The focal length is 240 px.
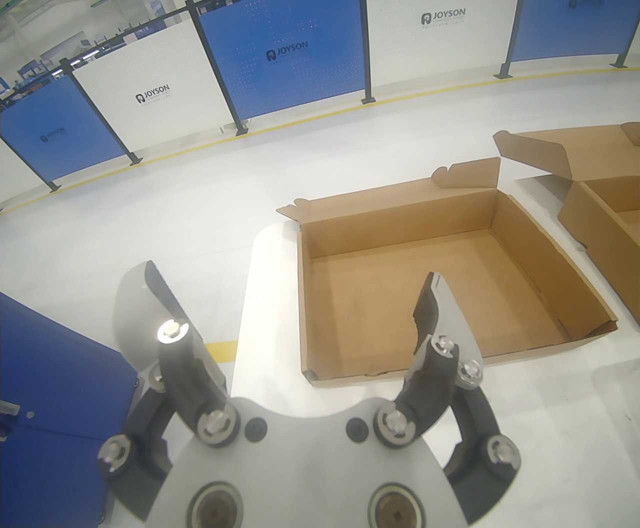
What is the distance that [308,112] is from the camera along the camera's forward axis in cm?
286.2

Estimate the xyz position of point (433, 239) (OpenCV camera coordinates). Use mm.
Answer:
(205, -41, 393)

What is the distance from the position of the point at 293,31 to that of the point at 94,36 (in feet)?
6.847

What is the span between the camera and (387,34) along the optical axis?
2.205m

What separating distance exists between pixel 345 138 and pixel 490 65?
1.945 meters

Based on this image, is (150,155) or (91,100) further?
(150,155)

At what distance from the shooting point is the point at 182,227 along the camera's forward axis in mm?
1873

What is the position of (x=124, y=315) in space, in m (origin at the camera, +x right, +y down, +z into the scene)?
(-0.066, 0.019, 0.083)

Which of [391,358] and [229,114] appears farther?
[229,114]

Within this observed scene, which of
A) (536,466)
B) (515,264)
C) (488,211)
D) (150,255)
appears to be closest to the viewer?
(536,466)

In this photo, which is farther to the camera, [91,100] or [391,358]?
[91,100]

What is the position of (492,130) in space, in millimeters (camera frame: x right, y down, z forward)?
(1504, -1095, 1877)

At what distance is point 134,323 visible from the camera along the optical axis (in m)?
0.083

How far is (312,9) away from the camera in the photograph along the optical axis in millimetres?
2014

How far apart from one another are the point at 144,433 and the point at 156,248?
6.673 feet

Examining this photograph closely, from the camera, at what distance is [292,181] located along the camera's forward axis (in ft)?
6.495

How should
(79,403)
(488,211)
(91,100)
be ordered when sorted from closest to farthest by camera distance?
(488,211) → (79,403) → (91,100)

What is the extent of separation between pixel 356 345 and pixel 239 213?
67.57 inches

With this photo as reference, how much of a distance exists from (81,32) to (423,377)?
4.010 m

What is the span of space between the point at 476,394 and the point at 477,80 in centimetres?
378.5

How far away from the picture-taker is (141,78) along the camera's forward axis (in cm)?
237.1

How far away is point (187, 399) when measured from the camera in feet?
0.218

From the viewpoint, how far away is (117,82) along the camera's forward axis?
2.370m
